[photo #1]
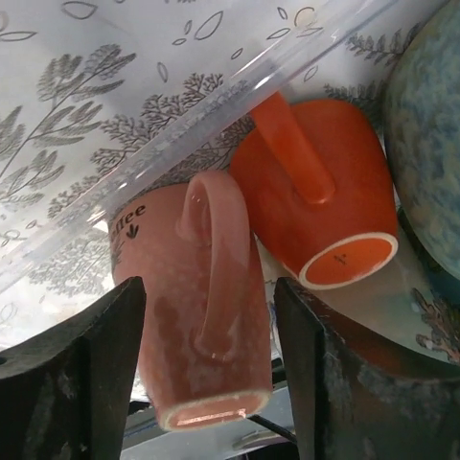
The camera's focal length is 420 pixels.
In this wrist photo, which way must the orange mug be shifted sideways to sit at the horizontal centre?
left

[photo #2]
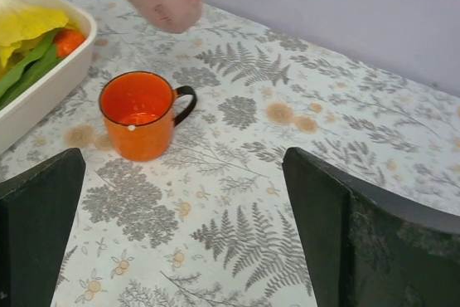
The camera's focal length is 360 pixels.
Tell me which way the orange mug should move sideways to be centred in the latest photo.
right

